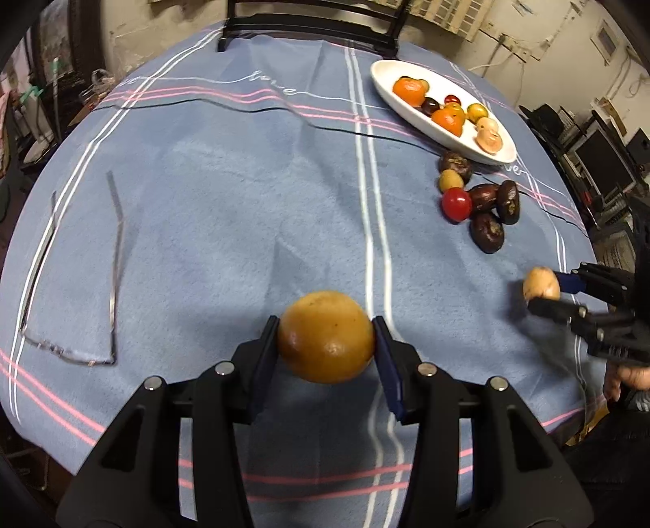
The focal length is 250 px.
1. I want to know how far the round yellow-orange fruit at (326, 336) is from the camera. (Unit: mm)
Around 99 mm
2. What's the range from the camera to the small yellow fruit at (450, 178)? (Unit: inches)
Around 8.7 in
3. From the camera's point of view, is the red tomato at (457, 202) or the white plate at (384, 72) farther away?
The white plate
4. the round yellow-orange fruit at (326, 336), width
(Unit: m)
Around 0.042 m
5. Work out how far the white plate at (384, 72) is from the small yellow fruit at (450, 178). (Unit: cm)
Around 23.1 cm
